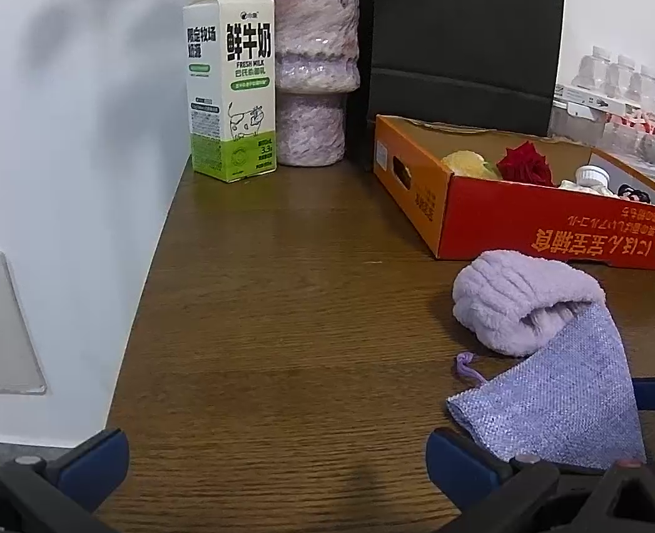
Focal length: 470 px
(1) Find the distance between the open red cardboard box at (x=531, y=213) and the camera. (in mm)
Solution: 353 mm
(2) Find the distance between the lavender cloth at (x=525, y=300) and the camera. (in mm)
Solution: 248 mm
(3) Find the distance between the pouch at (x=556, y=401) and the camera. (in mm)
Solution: 218 mm
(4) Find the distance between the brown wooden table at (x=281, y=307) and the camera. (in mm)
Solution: 297 mm
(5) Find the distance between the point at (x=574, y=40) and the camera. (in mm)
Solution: 627 mm
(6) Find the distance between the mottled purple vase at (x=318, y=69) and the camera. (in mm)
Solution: 493 mm
